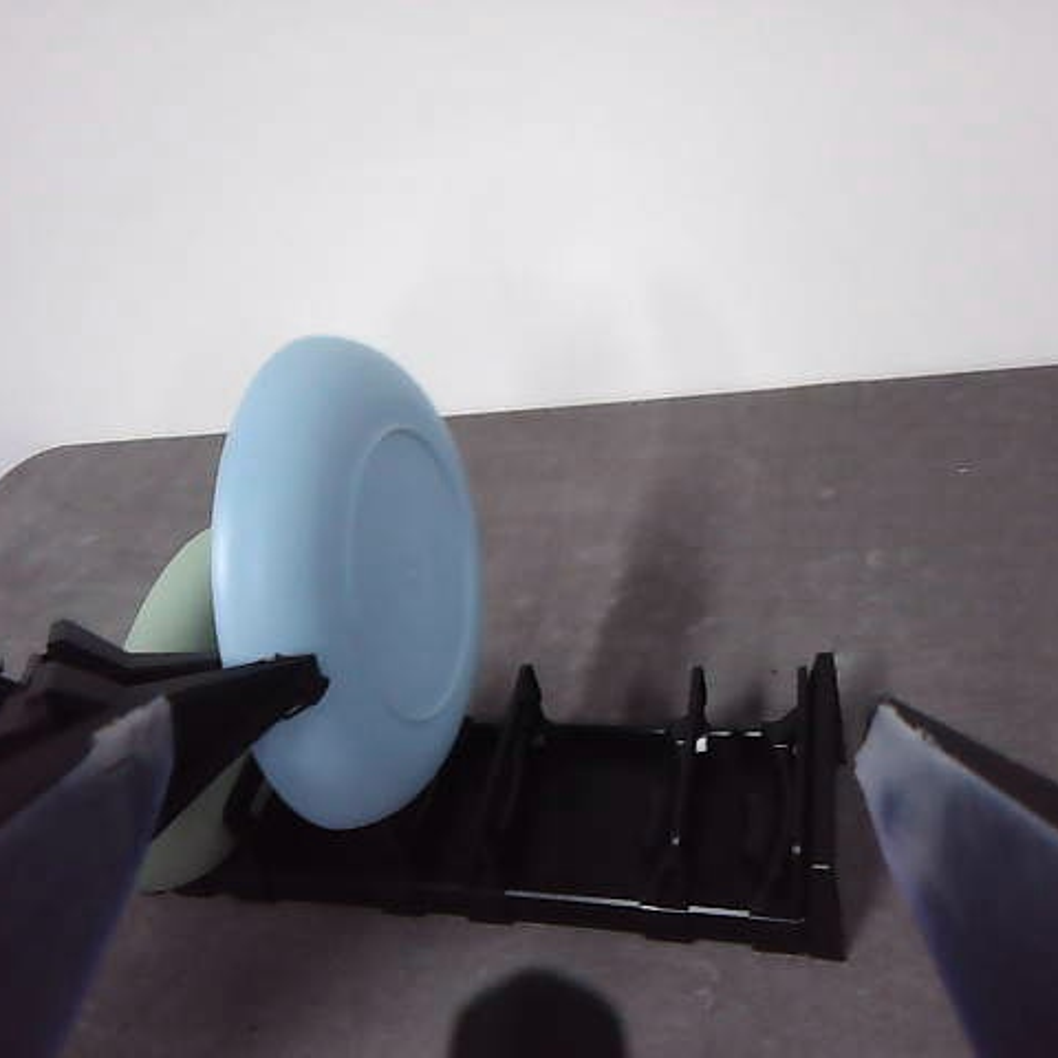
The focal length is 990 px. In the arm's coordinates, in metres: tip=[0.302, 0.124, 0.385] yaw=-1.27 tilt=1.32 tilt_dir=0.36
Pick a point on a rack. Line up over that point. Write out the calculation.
Rack: at (682, 847)
Spot straight below the gripper: below the picture
Error right in the picture ≈ 0.008 m
Error up in the picture ≈ 0.198 m
Picture right, in the arm's axes = (cos(yaw), sin(yaw)) = (cos(-1.27), sin(-1.27)) = (0.296, -0.955)
Picture up, in the arm's axes = (-sin(yaw), cos(yaw)) = (0.955, 0.296)
Move = error right · picture right + error up · picture up = 0.008 · (0.296, -0.955) + 0.198 · (0.955, 0.296) = (0.191, 0.051) m
Goal = tip + move = (0.302, 0.124) + (0.191, 0.051) = (0.493, 0.175) m
Distance to move = √(0.191² + 0.051²) = 0.198 m
Lined up to begin with (within 0.02 m)? 0.198 ≥ 0.02, so no
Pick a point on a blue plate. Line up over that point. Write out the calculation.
Blue plate: at (353, 578)
Spot straight below the gripper: below the picture
Error right in the picture ≈ -0.096 m
Error up in the picture ≈ 0.209 m
Picture right, in the arm's axes = (cos(yaw), sin(yaw)) = (cos(-1.27), sin(-1.27)) = (0.296, -0.955)
Picture up, in the arm's axes = (-sin(yaw), cos(yaw)) = (0.955, 0.296)
Move = error right · picture right + error up · picture up = -0.096 · (0.296, -0.955) + 0.209 · (0.955, 0.296) = (0.171, 0.154) m
Goal = tip + move = (0.302, 0.124) + (0.171, 0.154) = (0.473, 0.278) m
Distance to move = √(0.171² + 0.154²) = 0.230 m
Lined up to begin with (within 0.02 m)? 0.230 ≥ 0.02, so no
